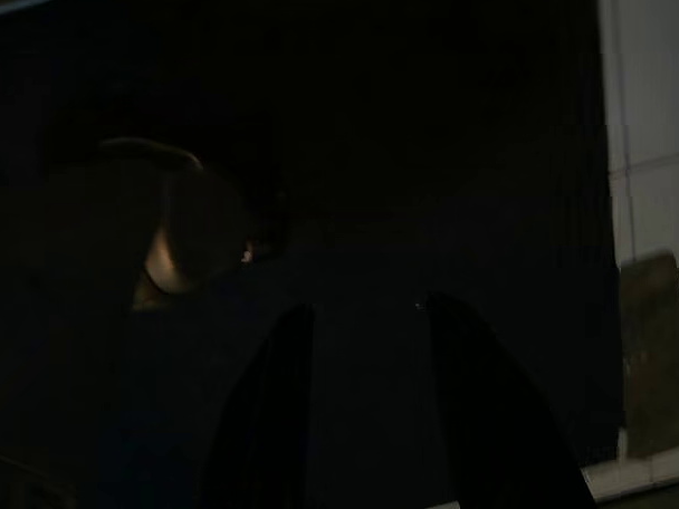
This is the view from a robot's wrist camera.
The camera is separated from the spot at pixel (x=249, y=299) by 49.2 centimeters.
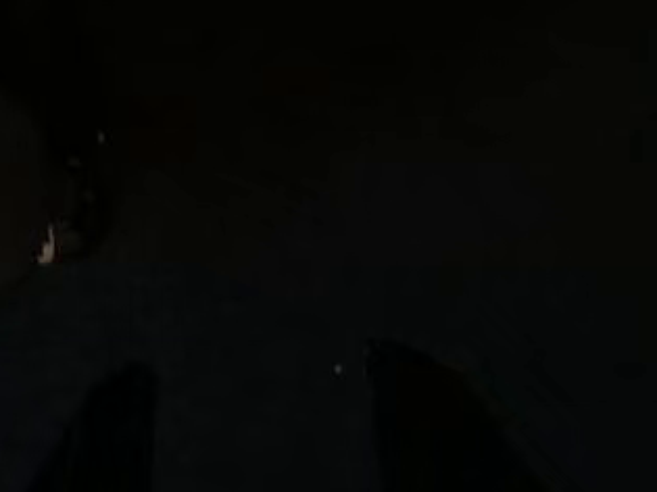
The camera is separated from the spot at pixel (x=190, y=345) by 57.1 centimeters.
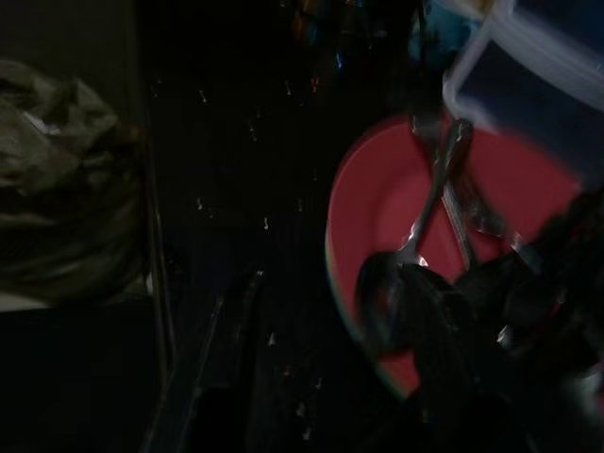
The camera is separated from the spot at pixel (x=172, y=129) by 29.9 centimeters.
